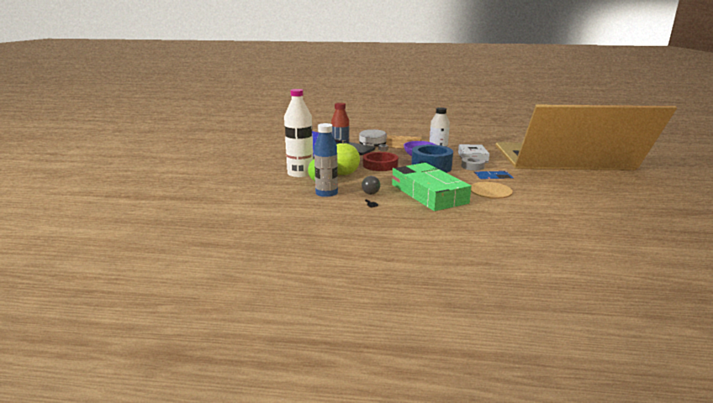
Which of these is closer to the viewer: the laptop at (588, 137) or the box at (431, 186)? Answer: the box
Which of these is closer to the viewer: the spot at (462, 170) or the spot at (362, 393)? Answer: the spot at (362, 393)
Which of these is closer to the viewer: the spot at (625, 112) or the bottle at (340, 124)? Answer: the spot at (625, 112)
